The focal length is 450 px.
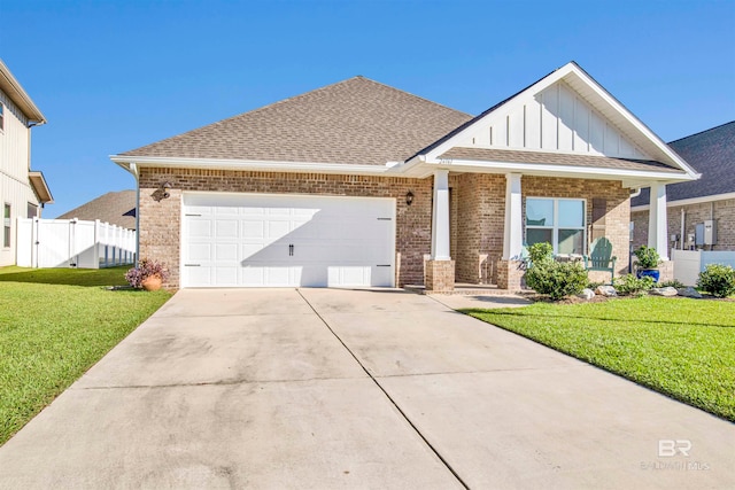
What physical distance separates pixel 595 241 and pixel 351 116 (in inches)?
303

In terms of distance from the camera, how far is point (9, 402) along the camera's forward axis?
3.45 metres

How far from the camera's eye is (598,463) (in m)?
2.70

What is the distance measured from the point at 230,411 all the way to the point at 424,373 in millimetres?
1913

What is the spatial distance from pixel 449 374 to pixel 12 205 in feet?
63.4

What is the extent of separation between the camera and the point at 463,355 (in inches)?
204

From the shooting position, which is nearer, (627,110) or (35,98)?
(627,110)

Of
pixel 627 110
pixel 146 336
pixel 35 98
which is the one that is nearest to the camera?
pixel 146 336

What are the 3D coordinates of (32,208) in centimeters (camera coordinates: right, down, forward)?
(-1465, -161, 1983)

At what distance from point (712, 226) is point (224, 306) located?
1781cm

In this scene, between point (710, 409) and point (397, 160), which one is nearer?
point (710, 409)

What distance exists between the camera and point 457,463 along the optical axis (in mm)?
2693

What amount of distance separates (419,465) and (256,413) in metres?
1.35

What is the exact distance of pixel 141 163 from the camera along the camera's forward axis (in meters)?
10.3

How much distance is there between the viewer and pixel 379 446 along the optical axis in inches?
114

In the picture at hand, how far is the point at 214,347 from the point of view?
17.6ft

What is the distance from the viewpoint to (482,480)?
2502 millimetres

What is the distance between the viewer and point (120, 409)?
136 inches

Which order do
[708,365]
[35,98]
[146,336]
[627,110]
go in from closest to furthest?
1. [708,365]
2. [146,336]
3. [627,110]
4. [35,98]

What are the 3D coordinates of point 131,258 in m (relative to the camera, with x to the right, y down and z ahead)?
(-13.29, 0.78, 25.53)

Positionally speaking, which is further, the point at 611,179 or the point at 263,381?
the point at 611,179

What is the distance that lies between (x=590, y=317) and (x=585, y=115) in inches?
247

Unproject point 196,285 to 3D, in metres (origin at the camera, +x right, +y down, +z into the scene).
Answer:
(-4.12, 0.97, 10.95)
